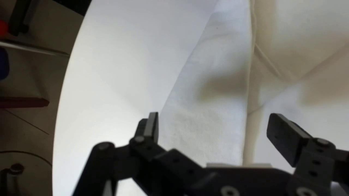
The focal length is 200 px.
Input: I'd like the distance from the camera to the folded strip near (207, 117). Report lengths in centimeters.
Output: 20.7
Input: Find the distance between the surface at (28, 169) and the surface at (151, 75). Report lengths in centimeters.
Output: 145.6
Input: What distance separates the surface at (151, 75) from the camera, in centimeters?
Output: 22.1
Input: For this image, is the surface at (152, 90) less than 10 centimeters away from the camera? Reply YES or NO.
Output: NO
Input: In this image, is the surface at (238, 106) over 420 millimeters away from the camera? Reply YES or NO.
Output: NO
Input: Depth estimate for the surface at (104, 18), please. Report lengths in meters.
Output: 0.229
